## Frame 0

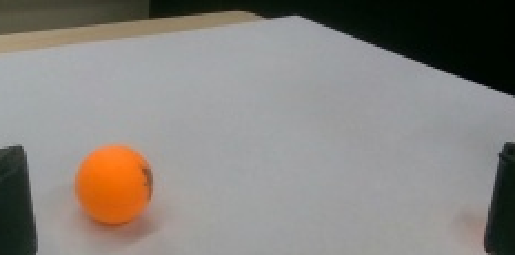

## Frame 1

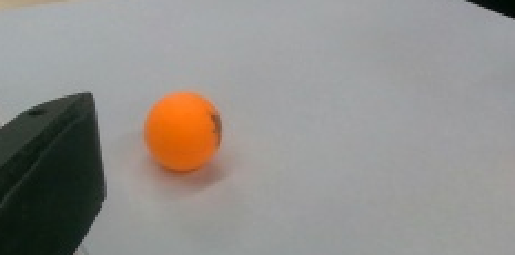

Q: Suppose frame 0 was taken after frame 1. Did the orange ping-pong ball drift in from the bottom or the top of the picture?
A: The top.
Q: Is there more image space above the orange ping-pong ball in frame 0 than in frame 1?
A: Yes.
